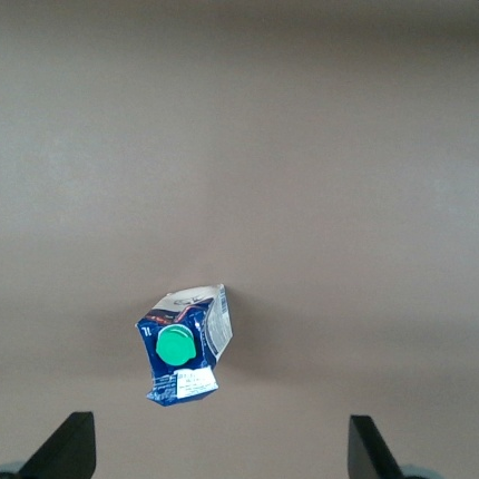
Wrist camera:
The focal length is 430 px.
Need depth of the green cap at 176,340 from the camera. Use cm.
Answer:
about 34.9 centimetres
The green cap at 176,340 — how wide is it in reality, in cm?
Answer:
about 3.3 centimetres
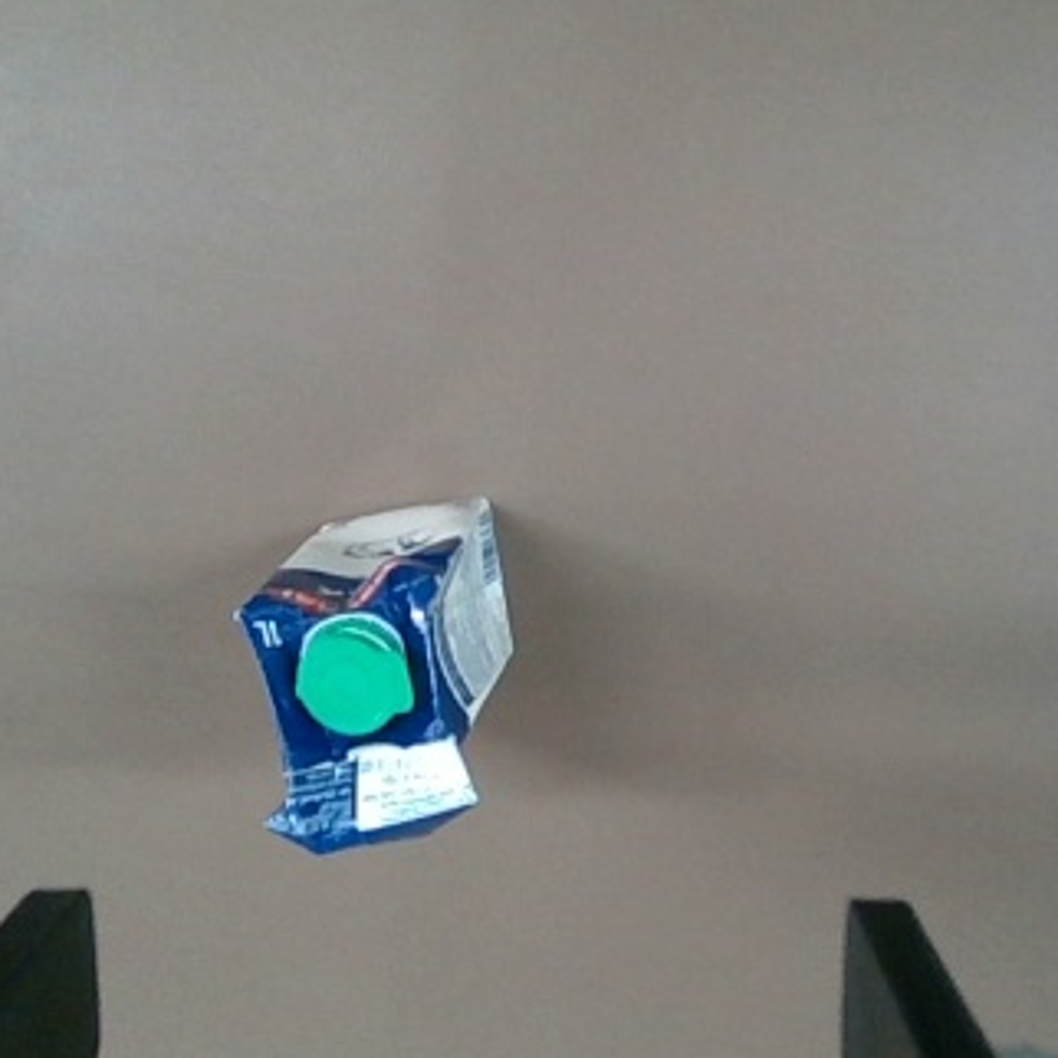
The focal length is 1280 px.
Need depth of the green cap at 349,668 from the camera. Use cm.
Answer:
about 35.1 centimetres
